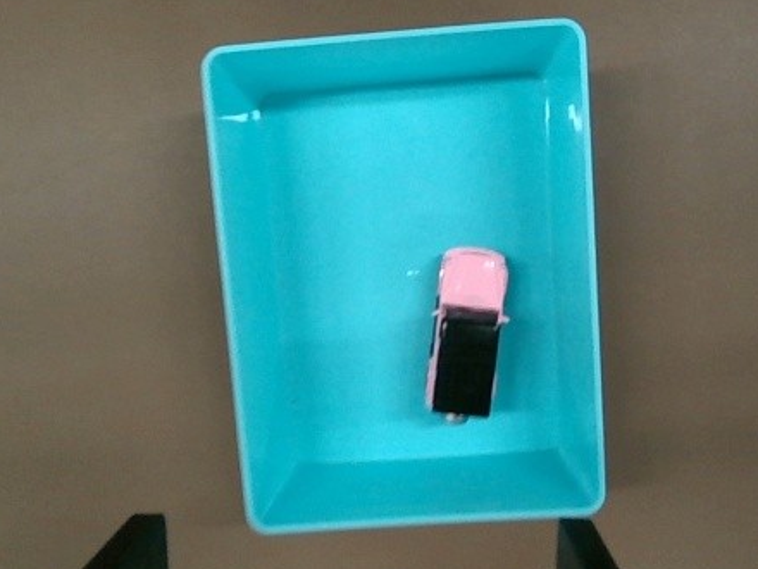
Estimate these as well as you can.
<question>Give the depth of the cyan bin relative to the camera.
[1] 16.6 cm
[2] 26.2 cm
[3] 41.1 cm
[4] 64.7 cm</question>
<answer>3</answer>
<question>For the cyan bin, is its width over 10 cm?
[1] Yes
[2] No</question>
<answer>1</answer>
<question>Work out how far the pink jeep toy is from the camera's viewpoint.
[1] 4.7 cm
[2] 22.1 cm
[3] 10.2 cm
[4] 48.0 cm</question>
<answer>4</answer>
